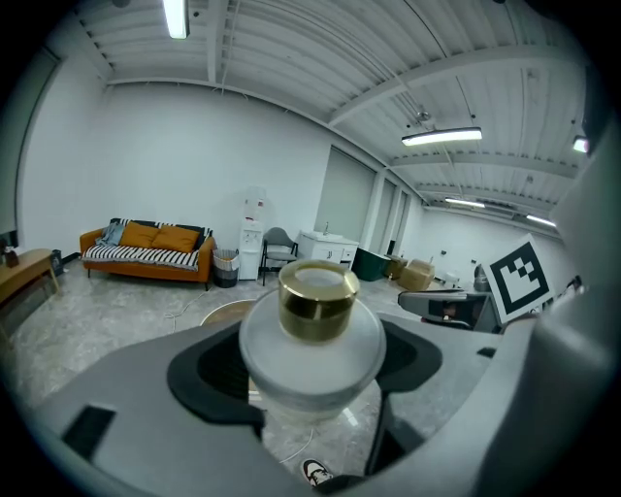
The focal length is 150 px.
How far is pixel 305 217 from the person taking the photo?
8.263 ft

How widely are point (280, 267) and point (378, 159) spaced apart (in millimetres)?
3129

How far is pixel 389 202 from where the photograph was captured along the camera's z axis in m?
3.873

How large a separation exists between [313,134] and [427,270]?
144.32 inches

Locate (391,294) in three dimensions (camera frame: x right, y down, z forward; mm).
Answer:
(1592, 943, 2505)

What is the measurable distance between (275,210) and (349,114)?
183.4cm

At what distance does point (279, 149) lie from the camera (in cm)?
198.7

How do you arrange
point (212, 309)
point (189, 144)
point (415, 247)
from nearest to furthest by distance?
point (212, 309)
point (189, 144)
point (415, 247)

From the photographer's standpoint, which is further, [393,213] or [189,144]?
[393,213]

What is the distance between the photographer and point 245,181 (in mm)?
1888

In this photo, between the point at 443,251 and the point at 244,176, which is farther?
the point at 443,251

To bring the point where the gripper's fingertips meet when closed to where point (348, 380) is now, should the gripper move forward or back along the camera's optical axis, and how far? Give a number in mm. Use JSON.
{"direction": "back", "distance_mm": 49}

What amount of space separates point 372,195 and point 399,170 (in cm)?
109.4

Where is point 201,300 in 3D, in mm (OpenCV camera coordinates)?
(-1114, 578, 1287)

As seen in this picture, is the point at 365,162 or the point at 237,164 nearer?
the point at 237,164

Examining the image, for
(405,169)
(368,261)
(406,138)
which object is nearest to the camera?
(406,138)

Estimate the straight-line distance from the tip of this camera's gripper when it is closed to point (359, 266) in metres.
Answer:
3.057

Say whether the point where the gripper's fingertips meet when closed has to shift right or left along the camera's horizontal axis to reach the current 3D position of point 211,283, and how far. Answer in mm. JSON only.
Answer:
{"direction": "left", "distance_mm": 1230}

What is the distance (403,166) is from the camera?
278.5 cm

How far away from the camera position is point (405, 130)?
182.0cm

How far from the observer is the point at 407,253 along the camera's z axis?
189.12 inches

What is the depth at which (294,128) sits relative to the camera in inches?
78.19

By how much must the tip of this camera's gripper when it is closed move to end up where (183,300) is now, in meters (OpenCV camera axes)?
(-1.269, 0.509, 1.069)

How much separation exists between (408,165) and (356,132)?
4.621 feet

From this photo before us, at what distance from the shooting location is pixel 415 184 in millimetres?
3859

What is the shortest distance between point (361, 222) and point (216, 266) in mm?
3137

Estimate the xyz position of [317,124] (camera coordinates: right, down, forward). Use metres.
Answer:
(0.171, -2.109, 2.140)
